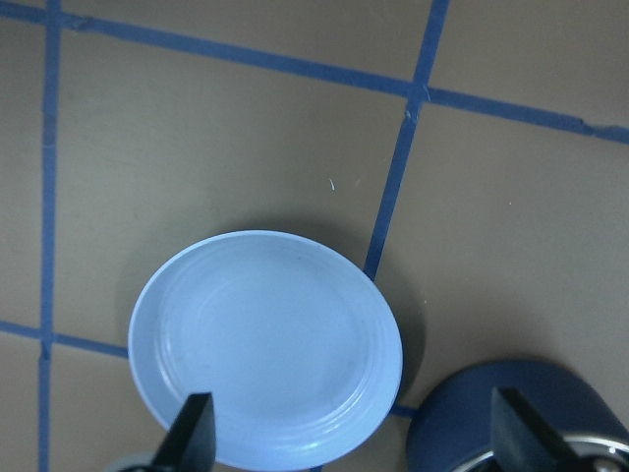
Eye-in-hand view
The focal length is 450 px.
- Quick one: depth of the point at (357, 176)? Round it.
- About 31 cm
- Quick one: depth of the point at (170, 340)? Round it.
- About 35 cm
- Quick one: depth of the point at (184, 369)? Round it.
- About 36 cm
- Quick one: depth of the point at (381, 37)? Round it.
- About 28 cm
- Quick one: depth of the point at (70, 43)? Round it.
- About 29 cm
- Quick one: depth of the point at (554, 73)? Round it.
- About 28 cm
